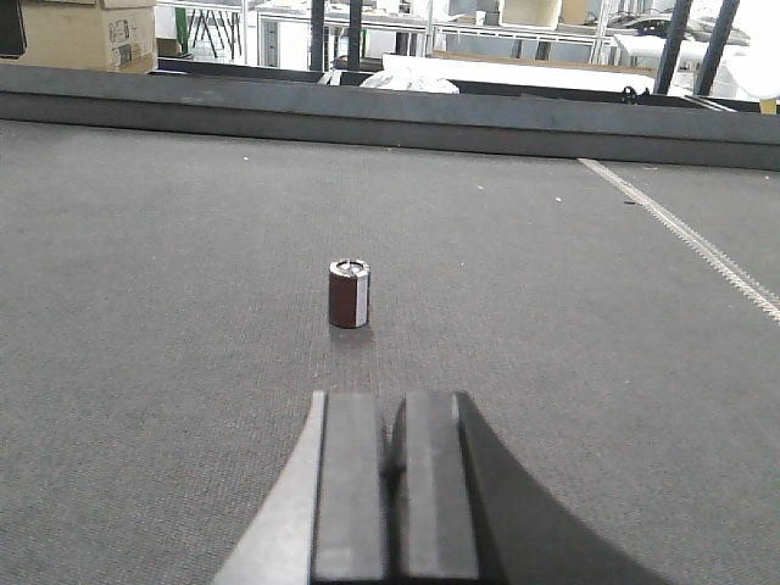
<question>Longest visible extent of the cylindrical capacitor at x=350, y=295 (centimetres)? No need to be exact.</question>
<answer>about 5 centimetres</answer>
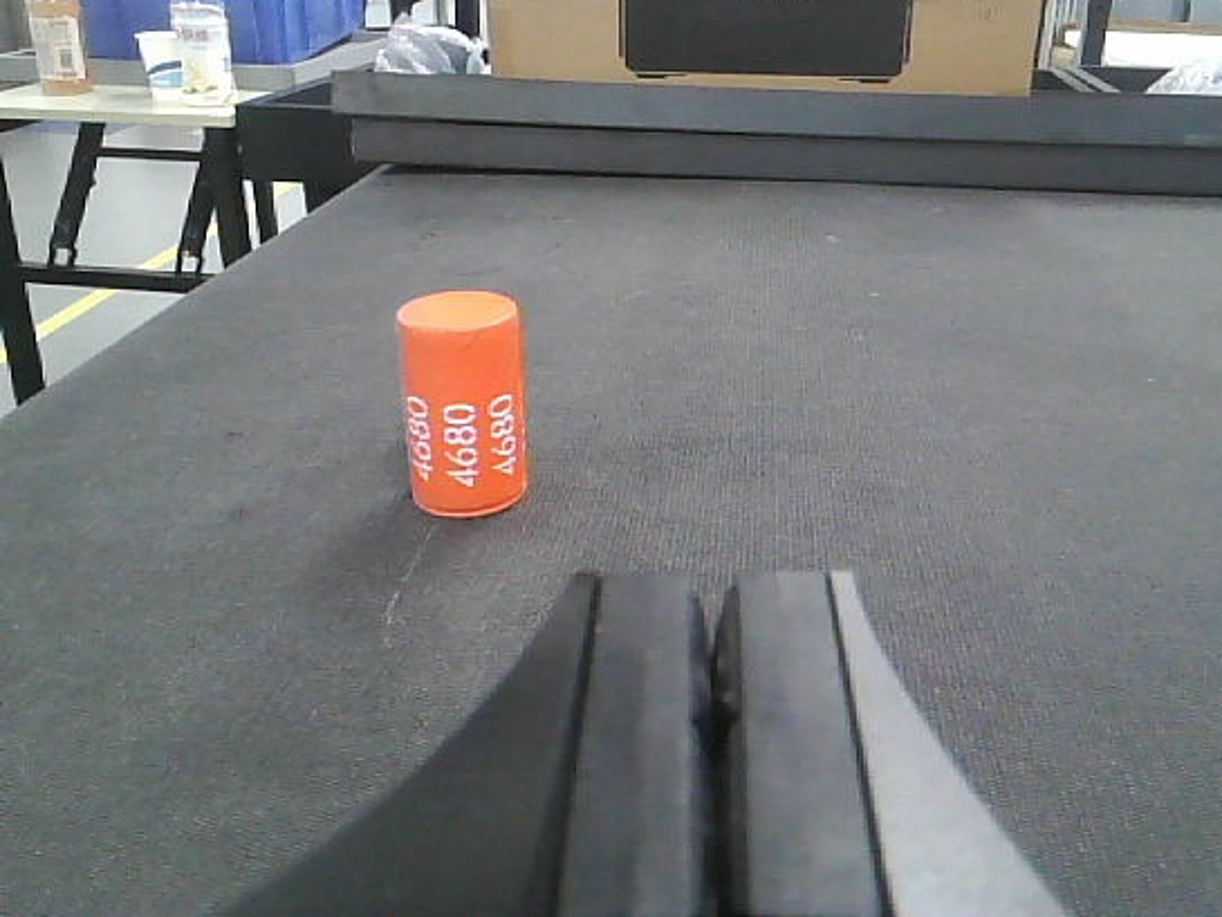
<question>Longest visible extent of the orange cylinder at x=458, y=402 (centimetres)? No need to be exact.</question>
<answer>about 9 centimetres</answer>
